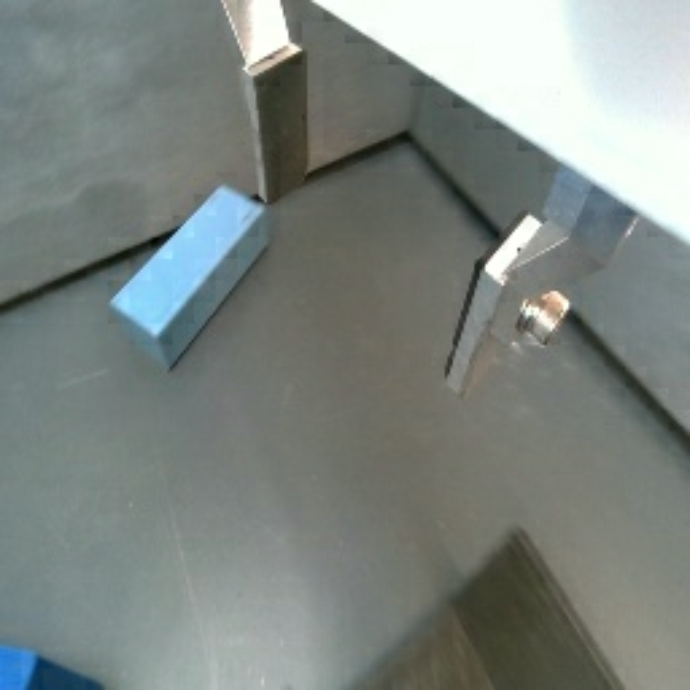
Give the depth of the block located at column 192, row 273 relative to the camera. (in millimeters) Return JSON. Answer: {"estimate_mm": 258}
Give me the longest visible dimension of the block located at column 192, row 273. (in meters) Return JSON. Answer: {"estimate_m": 0.101}
